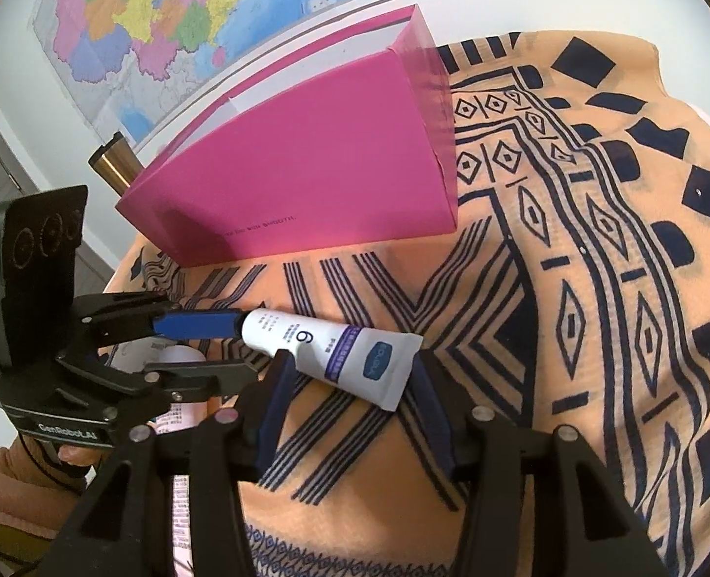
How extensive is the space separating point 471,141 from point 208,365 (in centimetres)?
23.7

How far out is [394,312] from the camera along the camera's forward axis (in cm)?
14.7

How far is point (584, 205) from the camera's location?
128 mm

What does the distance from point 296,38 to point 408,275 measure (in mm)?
362

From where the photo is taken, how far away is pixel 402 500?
92 mm

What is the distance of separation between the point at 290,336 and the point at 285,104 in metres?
0.11

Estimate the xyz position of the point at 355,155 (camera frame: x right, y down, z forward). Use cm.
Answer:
(0.0, -6.3, 13.3)

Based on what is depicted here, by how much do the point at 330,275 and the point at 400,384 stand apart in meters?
0.09

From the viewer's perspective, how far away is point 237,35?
290 millimetres

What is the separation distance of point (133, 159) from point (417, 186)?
0.52m

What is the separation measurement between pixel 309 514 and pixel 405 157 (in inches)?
6.47

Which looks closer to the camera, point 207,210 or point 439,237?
point 439,237

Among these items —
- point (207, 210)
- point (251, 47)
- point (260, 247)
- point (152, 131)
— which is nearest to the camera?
point (207, 210)

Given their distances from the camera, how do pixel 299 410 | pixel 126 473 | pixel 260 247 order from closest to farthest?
pixel 126 473, pixel 299 410, pixel 260 247

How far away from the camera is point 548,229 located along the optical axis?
13.2 centimetres

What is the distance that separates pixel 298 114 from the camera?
119mm

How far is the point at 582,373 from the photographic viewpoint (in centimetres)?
8.8

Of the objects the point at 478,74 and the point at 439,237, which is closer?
the point at 439,237

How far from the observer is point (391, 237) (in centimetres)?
17.9

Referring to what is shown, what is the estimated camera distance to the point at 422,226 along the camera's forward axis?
0.540 feet

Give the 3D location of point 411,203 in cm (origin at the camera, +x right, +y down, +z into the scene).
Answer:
(3.0, -4.4, 15.2)

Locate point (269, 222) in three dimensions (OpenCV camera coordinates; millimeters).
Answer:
(-57, -43, 192)
